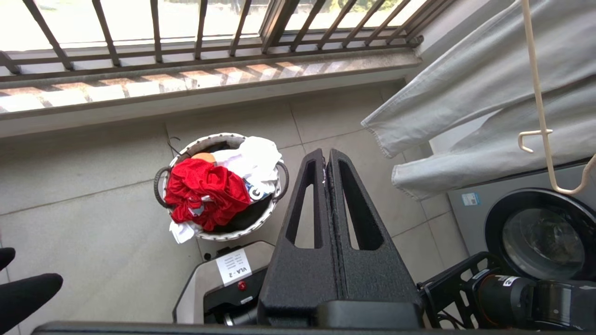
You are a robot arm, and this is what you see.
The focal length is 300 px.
For the laundry basket @ (230, 138) to reach the washing machine @ (531, 224), which vertical direction in the image does it need to move? Answer: down
Does the red garment @ (199, 179) have to move left or right to be centred horizontally in the picture? Answer: right
Is the laundry basket @ (230, 138) found to the left or right of the washing machine @ (531, 224) in this wrist-cam image? Answer: left
Taking the red garment @ (199, 179) as the reference, is the washing machine @ (531, 224) closer or farther from the camera's point of view? Answer: farther
